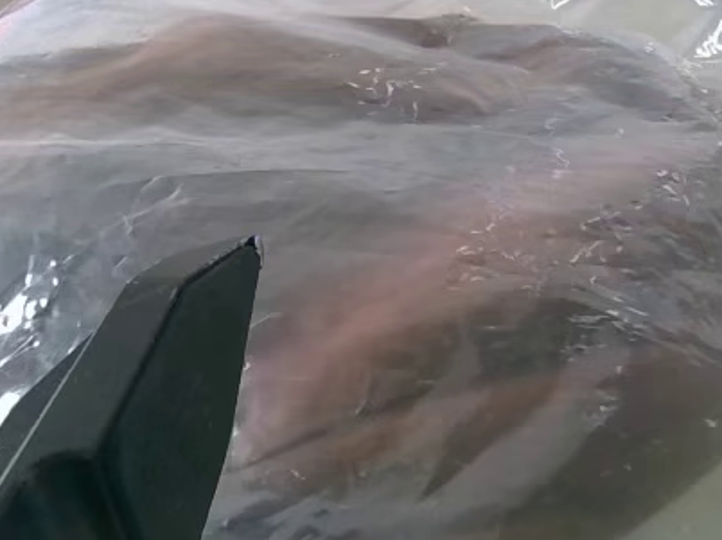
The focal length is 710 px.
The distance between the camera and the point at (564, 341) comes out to 0.110 m.
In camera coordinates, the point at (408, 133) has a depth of 0.146 m.
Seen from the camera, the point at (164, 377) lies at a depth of 0.073 m.
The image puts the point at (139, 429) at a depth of 0.069 m.
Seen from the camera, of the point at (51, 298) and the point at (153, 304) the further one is the point at (51, 298).
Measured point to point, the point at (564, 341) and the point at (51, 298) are 0.082 m apart.
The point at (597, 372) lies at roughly 0.109 m from the camera.
